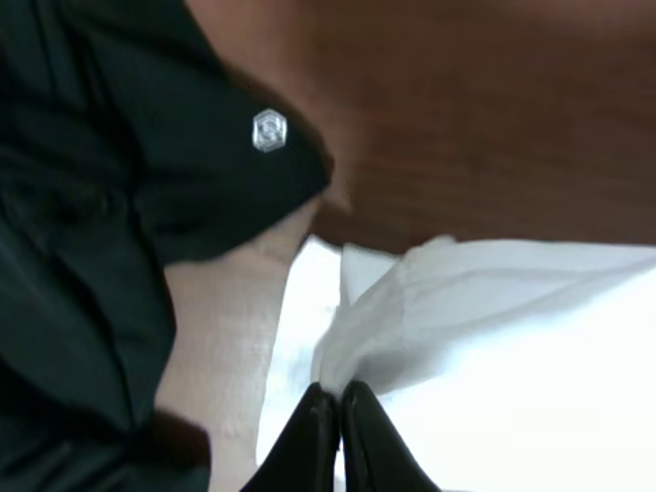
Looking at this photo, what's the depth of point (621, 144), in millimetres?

239 mm

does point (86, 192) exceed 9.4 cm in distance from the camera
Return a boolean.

true

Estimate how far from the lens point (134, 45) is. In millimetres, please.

215 mm

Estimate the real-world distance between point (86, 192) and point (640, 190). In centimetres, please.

29.5 cm

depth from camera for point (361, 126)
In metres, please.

0.239 m

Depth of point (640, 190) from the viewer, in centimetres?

24.3 cm

